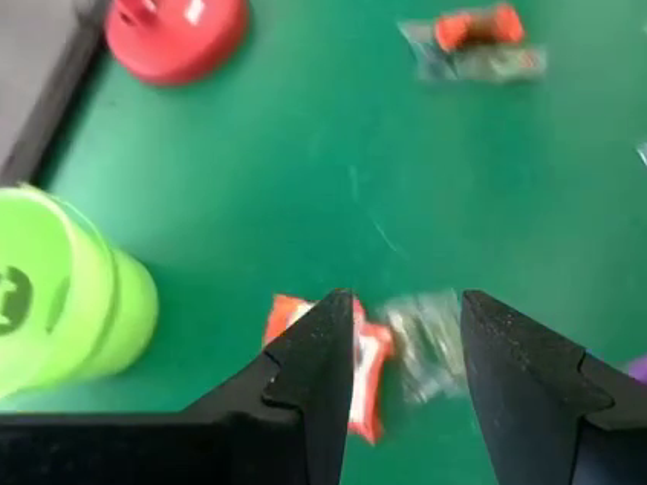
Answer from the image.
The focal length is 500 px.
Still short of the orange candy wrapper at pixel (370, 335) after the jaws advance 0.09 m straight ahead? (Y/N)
Y
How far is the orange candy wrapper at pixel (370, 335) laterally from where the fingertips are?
Left: 0.006 m
